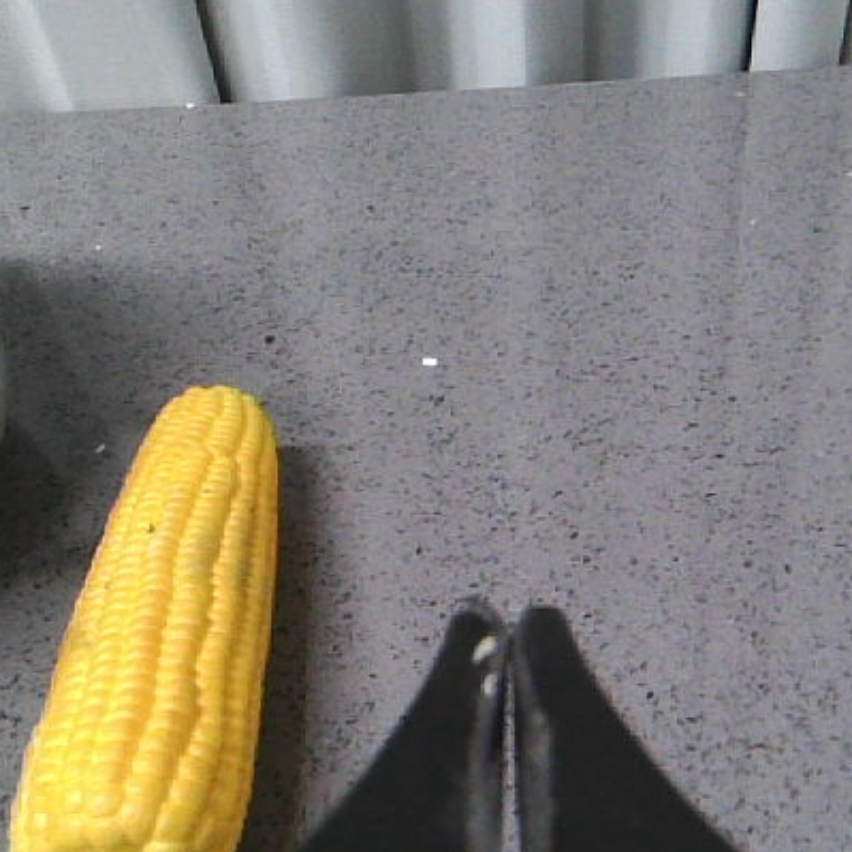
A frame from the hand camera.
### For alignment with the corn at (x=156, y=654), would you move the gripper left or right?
For the corn at (x=156, y=654), it's left.

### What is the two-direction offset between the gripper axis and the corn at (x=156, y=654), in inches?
It's 3.1 inches left and 2.7 inches down.

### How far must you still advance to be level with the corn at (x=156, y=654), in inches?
Still 4.2 inches.

